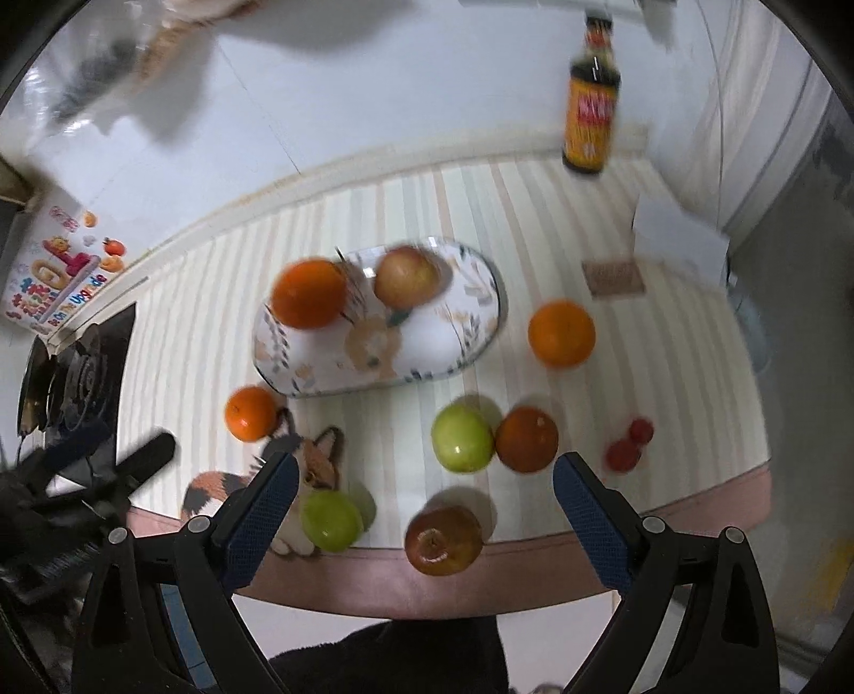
> Grasp planning: width of the reddish apple at pixel 406,276?
Approximately 63 millimeters.
> Could you estimate how far the dark orange at pixel 527,439 is from the camera?
Approximately 244 millimeters.
